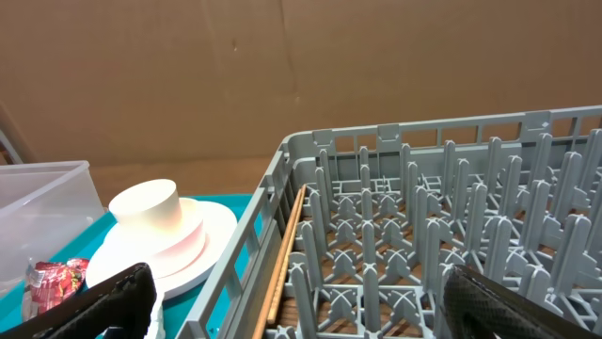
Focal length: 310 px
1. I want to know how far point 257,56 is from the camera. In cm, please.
56.9 cm
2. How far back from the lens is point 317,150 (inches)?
18.2 in
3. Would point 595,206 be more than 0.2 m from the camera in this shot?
yes
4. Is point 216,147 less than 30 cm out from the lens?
no
